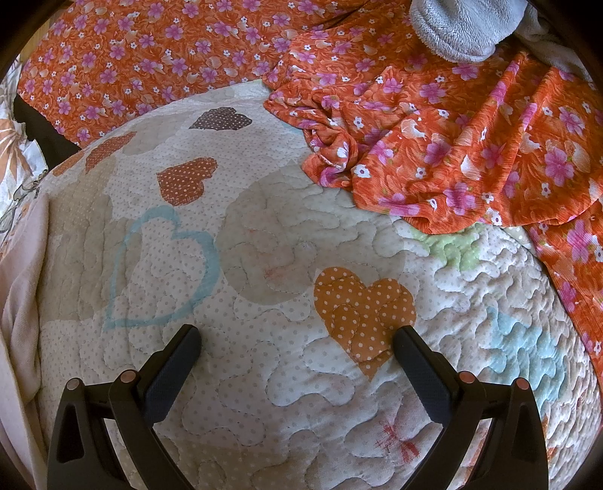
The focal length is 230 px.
Prompt: Kindly provide the distance between the spot at pixel (192, 252) and the spot at pixel (123, 264). In inches, please.
Response: ~2.1 inches

Prompt: please estimate depth for the spot at pixel (371, 394)
In inches, please.
Response: ~3.5 inches

Prompt: Tell me how far into the scene the spot at pixel (179, 81) sits, measured from the camera. In inches, please.
Response: ~11.0 inches

Prompt: What distance separates the spot at pixel (146, 267) from the spot at pixel (371, 394)? In inches, please.
Response: ~5.7 inches

Prompt: Find the distance between the spot at pixel (458, 142) and the spot at pixel (132, 339). In inches, please.
Response: ~10.4 inches

Prompt: Where along the depth axis is the spot at pixel (458, 142), counting from the camera? In inches, please.
Response: ~5.4 inches

Prompt: Range to the spot at pixel (123, 264)? In inches, please.
Response: ~4.9 inches

